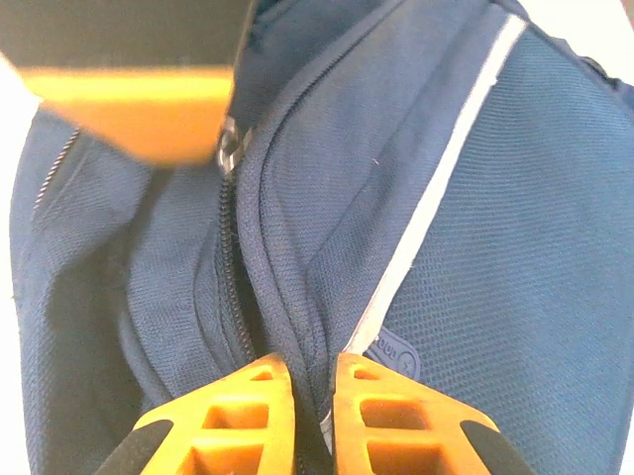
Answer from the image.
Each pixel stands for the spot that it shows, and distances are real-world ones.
**What's the distance between point 189,198 and point 511,54? Use a full sentence.**
The vector from point 189,198 to point 511,54 has a length of 16.1cm.

**From where this photo was taken, how far away is point 189,198? Use a full sentence.**
The picture puts point 189,198 at a depth of 10.9cm.

**What distance is point 545,337 from the camera at? Use a full sentence.**
Relative to the camera, point 545,337 sits at a depth of 14.4cm.

**Let me know the depth of point 124,146. Use a full sentence.**
The z-distance from the camera to point 124,146 is 9.1cm.

**Estimate the distance between the camera and point 567,319. Use a full sentence.**
Point 567,319 appears at a camera distance of 15.2cm.

**depth of point 511,54
Use a full sentence.**
Along the camera's viewing axis, point 511,54 is 17.8cm out.

**From this vantage point, how far off is point 453,100? Use a full sentence.**
By my estimate, point 453,100 is 15.2cm from the camera.

